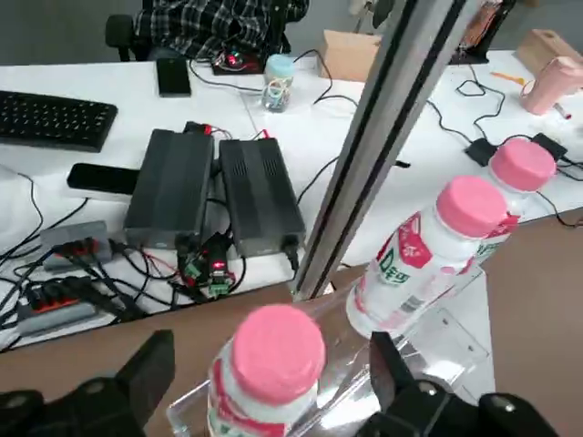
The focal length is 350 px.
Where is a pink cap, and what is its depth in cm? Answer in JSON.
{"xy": [278, 357], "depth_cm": 14.3}
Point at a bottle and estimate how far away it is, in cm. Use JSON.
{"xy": [264, 375], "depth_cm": 13.8}
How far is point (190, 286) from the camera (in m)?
0.568
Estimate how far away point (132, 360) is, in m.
0.114
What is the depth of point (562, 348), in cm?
61.0
